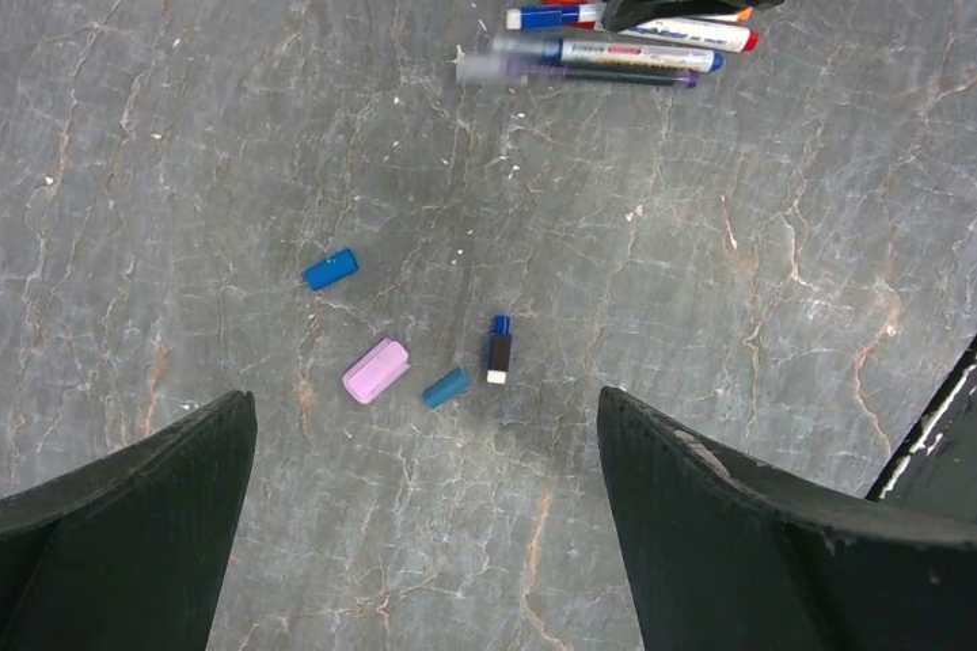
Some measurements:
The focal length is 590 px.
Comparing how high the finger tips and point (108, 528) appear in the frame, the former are higher.
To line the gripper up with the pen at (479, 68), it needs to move 3 centimeters right.
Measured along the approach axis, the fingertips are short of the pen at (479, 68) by 26 centimeters.
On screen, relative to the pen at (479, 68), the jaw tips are lower.
